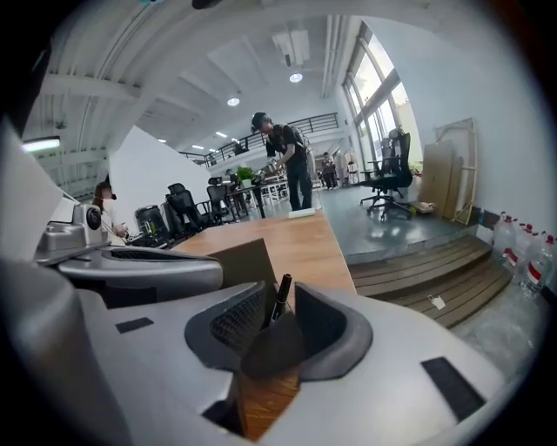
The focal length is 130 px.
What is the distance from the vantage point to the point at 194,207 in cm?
187.9

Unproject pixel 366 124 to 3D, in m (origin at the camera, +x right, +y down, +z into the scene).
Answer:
(2.713, -2.988, 3.062)

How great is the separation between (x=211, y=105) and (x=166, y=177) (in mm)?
4045

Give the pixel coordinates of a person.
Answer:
(287,152)

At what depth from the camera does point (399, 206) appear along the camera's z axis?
1412 mm

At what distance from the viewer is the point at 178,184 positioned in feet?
5.49

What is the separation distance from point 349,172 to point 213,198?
14.068 ft

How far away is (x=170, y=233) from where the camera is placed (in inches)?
110.60

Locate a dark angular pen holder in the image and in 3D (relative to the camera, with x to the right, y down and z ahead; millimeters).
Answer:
[228,260], at (-63, 50, 154)

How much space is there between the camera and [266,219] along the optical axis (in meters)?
0.93

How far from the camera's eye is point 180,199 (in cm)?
172.6

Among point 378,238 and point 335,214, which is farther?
point 335,214

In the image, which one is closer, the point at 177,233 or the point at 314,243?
the point at 314,243

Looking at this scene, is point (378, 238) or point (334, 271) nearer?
point (334, 271)

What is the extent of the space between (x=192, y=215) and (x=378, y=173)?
9.926 ft

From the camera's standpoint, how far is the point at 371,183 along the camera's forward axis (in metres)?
1.68

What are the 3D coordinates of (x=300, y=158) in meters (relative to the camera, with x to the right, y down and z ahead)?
(0.287, -0.833, 1.636)

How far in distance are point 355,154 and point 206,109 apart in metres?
6.57

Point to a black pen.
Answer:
(283, 292)

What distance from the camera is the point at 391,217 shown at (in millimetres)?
1440
